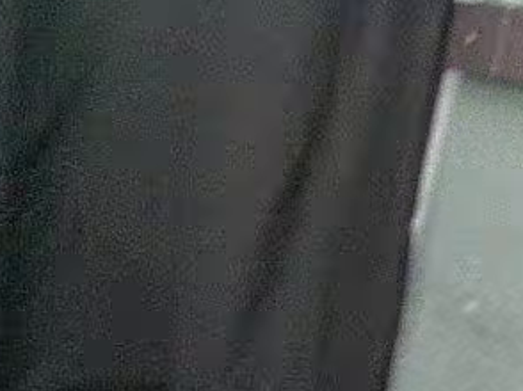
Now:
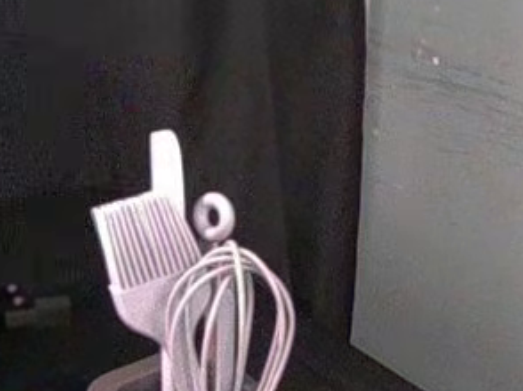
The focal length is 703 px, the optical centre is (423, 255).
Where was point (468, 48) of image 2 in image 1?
[500, 301]
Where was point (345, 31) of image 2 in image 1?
[391, 271]
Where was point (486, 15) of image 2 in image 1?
[519, 275]
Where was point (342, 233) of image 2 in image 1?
out of view
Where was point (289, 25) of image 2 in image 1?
[341, 261]
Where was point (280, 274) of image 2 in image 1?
out of view
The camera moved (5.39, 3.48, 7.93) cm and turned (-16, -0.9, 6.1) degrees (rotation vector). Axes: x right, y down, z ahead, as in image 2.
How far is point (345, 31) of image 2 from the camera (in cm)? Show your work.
Match in image 1: (391, 271)
Lens distortion: small
With the camera's turn undone = (391, 271) rotated by (16, 0.9, -6.1) degrees = (392, 74)
Parallax in x = 392 − 345 = 47 px
Pixels from centre = 392 − 423 = -31 px
Depth = (focal length × move right − pixels from centre × move ahead) ÷ parallax = (703 × 5.39 − (-31) × 7.93) ÷ 47 = (3789.17 − (-245.83)) ÷ 47 = 4035 ÷ 47 = 85.9 cm
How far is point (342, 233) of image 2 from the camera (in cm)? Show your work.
Match in image 1: out of view, so can't triangulate
Estimated depth ≈ 97.4 cm
